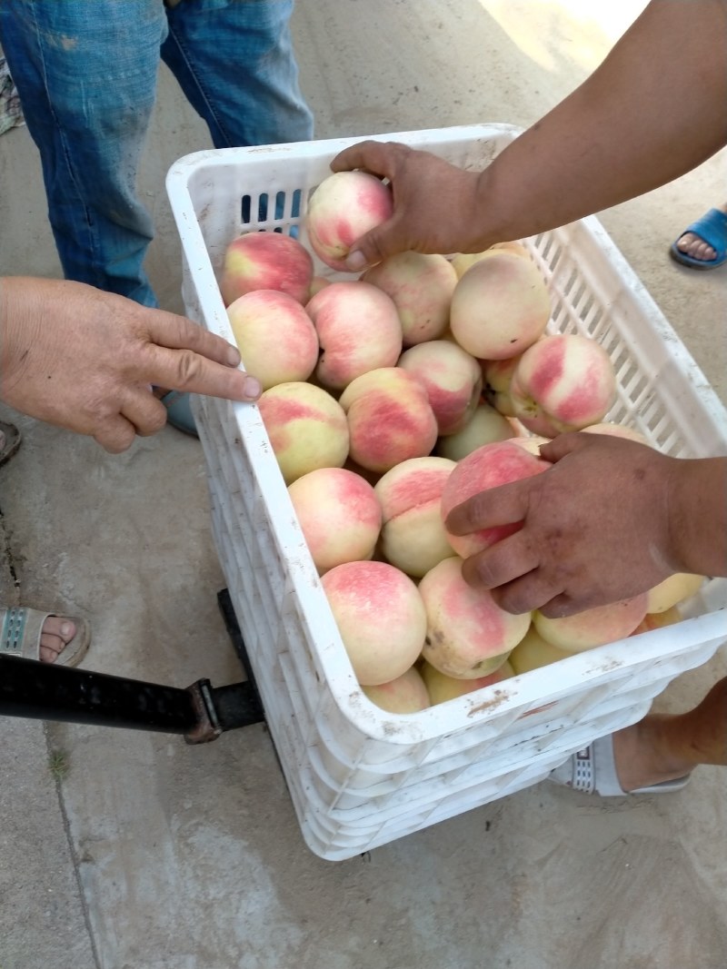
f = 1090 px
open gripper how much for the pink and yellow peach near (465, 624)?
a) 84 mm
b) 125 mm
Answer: a) 84 mm
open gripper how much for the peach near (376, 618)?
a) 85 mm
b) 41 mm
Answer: a) 85 mm
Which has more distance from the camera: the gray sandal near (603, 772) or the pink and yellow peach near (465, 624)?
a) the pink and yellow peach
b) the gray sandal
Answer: b) the gray sandal
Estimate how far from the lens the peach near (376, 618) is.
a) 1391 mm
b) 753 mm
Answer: b) 753 mm
